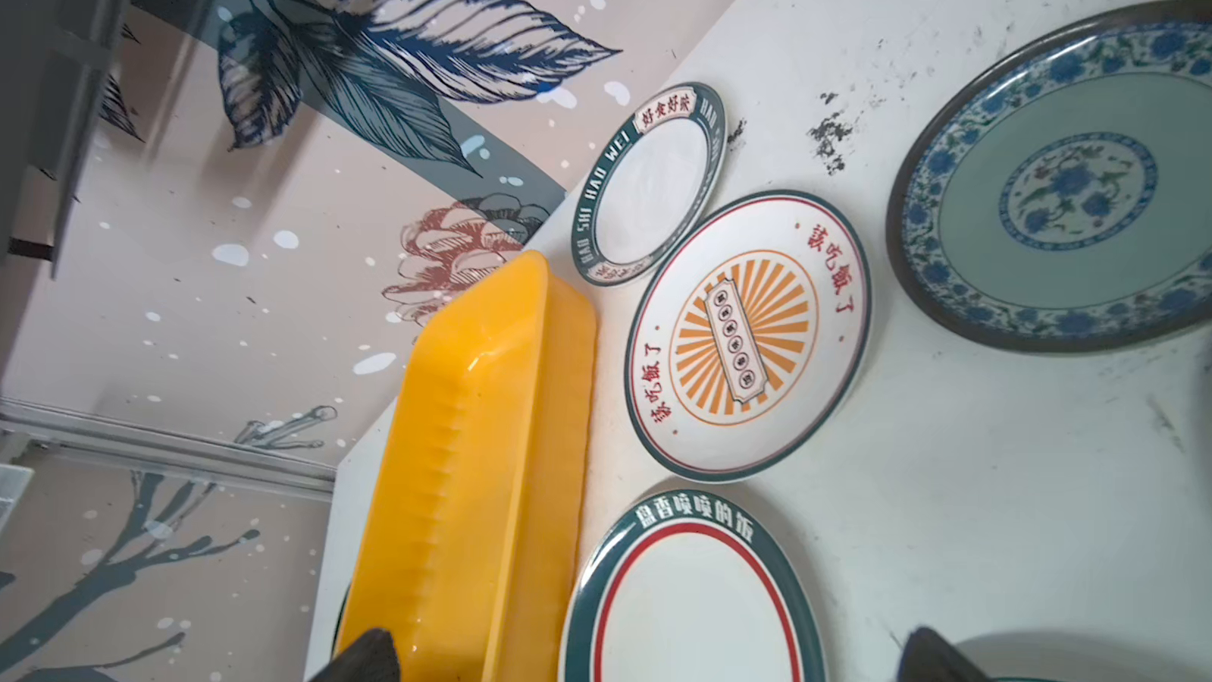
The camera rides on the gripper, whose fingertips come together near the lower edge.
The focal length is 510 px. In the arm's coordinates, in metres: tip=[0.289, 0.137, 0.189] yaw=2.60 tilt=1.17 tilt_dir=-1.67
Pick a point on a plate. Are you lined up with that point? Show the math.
Plate: pixel (1144, 165)
Spot straight below the gripper: (958, 658)
Offset right in the picture ≈ 0.120 m
Offset up in the picture ≈ 0.165 m
Picture right, in the arm's axes = (cos(yaw), sin(yaw)) = (cos(2.60), sin(2.60)) = (-0.857, 0.516)
Picture up, in the arm's axes = (-sin(yaw), cos(yaw)) = (-0.516, -0.857)
Move = offset right × picture right + offset up × picture up = 0.120 × (-0.857, 0.516) + 0.165 × (-0.516, -0.857) = (-0.188, -0.079) m
Target = tip + move = (0.289, 0.137) + (-0.188, -0.079) = (0.101, 0.058) m
Distance to move = √((-0.188)² + (-0.079)²) = 0.204 m
Lined up (within 0.02 m)? 0.204 ≥ 0.02, so no
